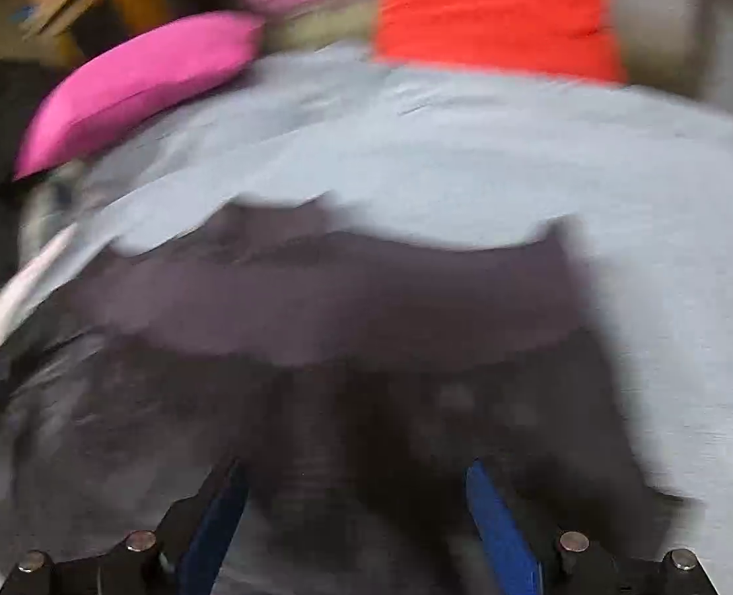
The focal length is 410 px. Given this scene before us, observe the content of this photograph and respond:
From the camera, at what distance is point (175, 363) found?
0.218 m

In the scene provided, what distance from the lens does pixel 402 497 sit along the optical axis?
5.78 inches

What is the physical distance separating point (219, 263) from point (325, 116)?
27.5 cm

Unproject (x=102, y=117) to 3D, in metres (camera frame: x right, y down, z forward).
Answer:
(-0.344, -0.256, 0.420)

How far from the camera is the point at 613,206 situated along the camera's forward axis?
10.34 inches

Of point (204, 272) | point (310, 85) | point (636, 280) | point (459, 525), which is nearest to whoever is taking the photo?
point (459, 525)

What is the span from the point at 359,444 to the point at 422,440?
27mm

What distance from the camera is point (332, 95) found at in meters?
0.457

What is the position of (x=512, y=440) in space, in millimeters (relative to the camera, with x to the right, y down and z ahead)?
(63, 60, 158)

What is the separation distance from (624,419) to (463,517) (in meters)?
0.096

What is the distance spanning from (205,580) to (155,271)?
0.258 m

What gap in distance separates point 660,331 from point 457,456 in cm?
14.4

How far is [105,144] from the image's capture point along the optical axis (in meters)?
0.480

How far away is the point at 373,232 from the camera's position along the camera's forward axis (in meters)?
0.287

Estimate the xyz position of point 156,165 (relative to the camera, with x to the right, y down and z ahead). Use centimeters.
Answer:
(-28.4, -19.0, 48.6)

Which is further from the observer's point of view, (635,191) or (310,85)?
(310,85)

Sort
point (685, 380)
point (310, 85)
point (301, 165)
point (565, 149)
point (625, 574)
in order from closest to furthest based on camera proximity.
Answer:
point (625, 574) → point (685, 380) → point (565, 149) → point (301, 165) → point (310, 85)

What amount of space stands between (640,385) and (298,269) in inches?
7.98

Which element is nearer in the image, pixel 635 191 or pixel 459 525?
pixel 459 525

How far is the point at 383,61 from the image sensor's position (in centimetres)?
50.2

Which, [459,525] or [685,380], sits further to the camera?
[685,380]

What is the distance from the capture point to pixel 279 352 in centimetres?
20.2

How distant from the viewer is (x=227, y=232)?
0.304m
